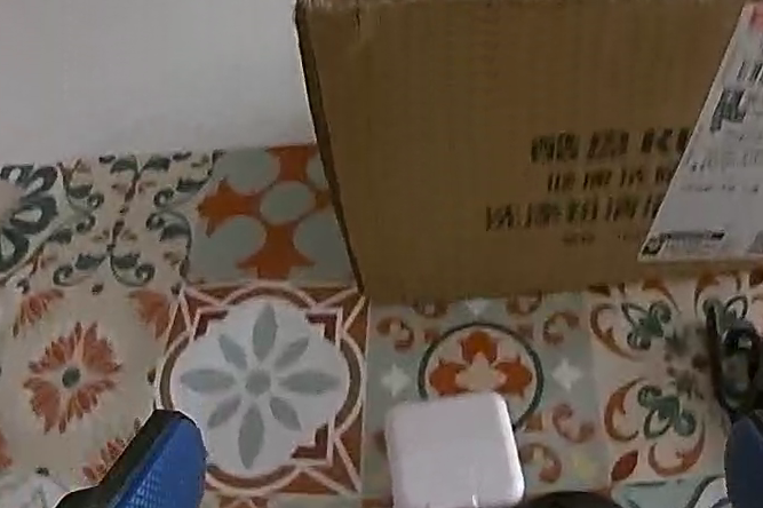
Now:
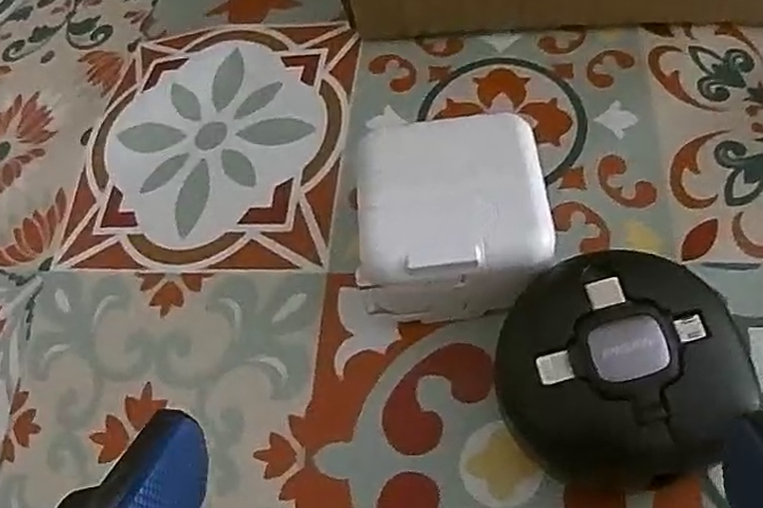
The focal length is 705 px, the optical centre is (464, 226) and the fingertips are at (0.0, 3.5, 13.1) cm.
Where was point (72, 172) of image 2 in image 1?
[144, 406]
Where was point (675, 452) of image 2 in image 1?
out of view
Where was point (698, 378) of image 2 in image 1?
out of view
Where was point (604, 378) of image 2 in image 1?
out of view
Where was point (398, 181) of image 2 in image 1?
[417, 448]
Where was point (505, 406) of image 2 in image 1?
out of view
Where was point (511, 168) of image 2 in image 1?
[494, 438]
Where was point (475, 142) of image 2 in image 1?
[467, 419]
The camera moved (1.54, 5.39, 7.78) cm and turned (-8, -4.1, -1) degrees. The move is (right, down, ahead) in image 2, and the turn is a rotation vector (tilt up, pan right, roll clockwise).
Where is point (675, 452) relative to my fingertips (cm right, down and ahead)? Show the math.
Match in image 1: out of view, so can't triangulate
Depth ≈ 13.0 cm
Right of the camera ≈ 4.2 cm
Down from the camera ≈ 4.5 cm
Offset = (right, down, depth) − fingertips = (4.2, 4.5, 13.0) − (0.0, 3.5, 13.1) = (4.2, 1.0, -0.1) cm
Is that point where the fingertips would close? maybe
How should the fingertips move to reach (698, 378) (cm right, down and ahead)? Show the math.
Match in image 1: out of view, so can't triangulate
Depth ≈ 13.5 cm
Right of the camera ≈ 4.7 cm
Down from the camera ≈ 3.1 cm
Offset = (right, down, depth) − fingertips = (4.7, 3.1, 13.5) − (0.0, 3.5, 13.1) = (4.7, -0.4, 0.4) cm
Is that point where the fingertips would close? maybe
